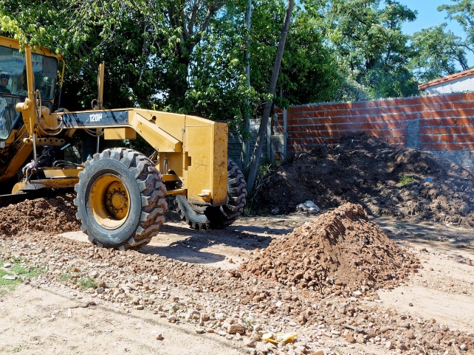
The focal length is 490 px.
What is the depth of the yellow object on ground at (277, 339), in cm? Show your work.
Edges: (261, 338), (295, 338)
Physical size ≈ 26.7 cm
Size in pixels = 295 - 261 = 34 px
Distance from the camera = focal length × physical size / size in pixels = 490 × 26.7 / 34 = 384.8 cm
